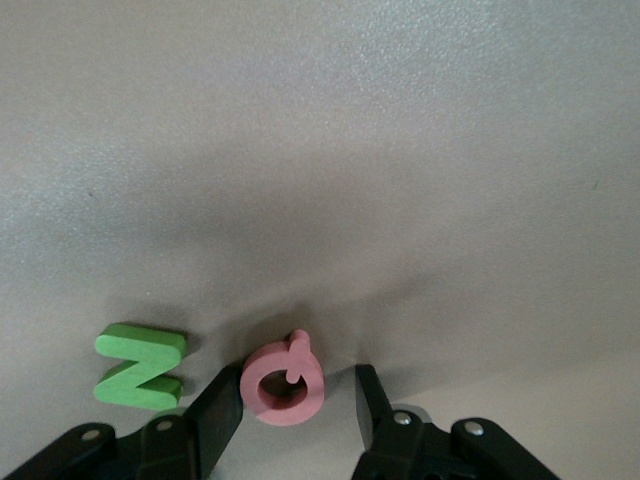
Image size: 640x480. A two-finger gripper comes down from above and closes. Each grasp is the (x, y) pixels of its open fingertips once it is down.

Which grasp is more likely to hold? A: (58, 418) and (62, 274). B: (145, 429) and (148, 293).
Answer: B

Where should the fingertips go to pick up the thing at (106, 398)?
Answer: [[71, 354], [214, 375]]

